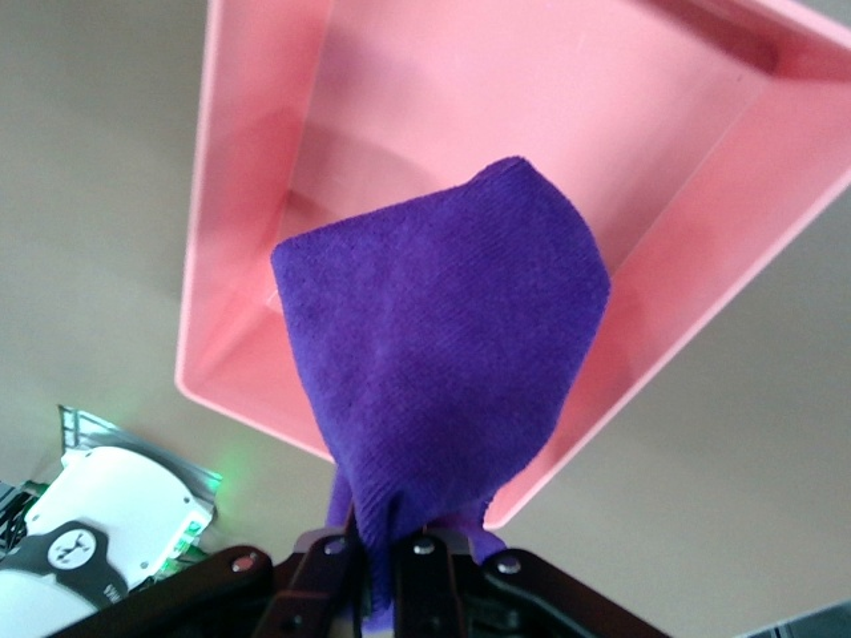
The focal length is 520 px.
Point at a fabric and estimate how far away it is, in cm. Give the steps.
Position in the image: (444, 311)
Endpoints: (320, 430), (597, 328)
Size in pixels = √((597 - 320)² + (430 - 328)²) = 295 px
Physical size ≈ 8.2 cm
Distance from the camera = focal length × physical size / size in pixels = 520 × 8.2 / 295 = 14.5 cm
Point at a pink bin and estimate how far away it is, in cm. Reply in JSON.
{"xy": [689, 120], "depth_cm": 26.9}
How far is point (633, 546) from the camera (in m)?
0.498
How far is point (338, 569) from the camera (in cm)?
10.9
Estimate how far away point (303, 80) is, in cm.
28.7
